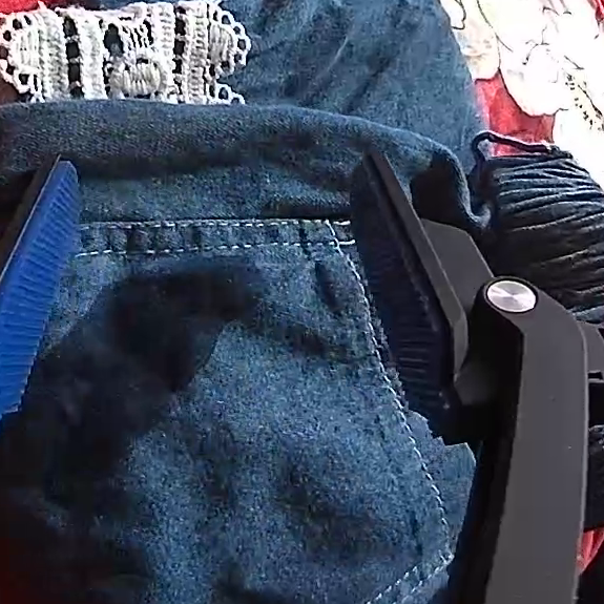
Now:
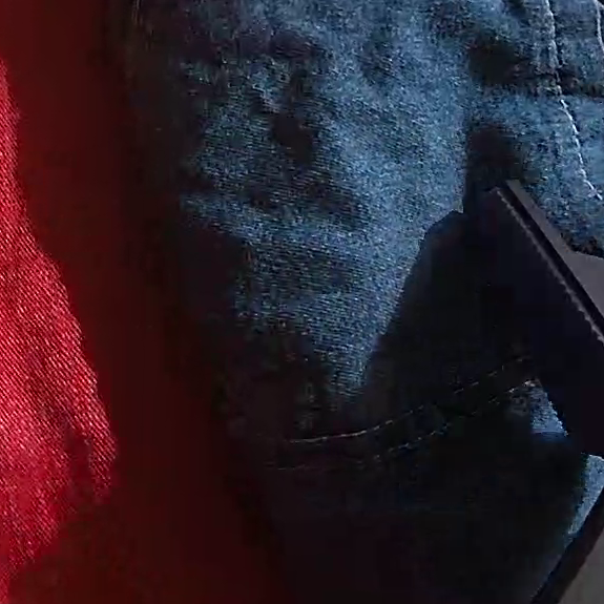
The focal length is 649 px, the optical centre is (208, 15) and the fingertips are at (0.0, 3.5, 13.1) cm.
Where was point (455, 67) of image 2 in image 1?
[266, 362]
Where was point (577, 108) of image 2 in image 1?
[401, 383]
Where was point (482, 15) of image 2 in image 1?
[289, 313]
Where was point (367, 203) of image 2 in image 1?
[162, 502]
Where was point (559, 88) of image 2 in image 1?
[381, 365]
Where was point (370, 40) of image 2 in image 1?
[171, 356]
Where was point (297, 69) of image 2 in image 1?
[98, 388]
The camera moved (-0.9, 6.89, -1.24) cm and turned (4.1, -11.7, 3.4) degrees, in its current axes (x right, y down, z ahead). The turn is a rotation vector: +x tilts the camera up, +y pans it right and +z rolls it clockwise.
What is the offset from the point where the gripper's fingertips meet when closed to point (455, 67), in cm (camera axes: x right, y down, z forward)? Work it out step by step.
Same point in image 1: (266, 362)
Lens distortion: too large to triangulate
Estimated depth ≈ 11.6 cm
Right of the camera ≈ 4.7 cm
Down from the camera ≈ 1.0 cm
From the fingertips = (right, down, depth) - fingertips = (4.7, 1.0, 11.6) - (0.0, 3.5, 13.1) = (4.7, -2.5, -1.5) cm
Between the fingers? no
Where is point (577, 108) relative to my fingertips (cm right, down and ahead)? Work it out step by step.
Same point in image 1: (401, 383)
Lens distortion: too large to triangulate
Estimated depth ≈ 11.3 cm
Right of the camera ≈ 7.3 cm
Down from the camera ≈ 1.9 cm
From the fingertips = (right, down, depth) - fingertips = (7.3, 1.9, 11.3) - (0.0, 3.5, 13.1) = (7.3, -1.6, -1.8) cm
Between the fingers? no
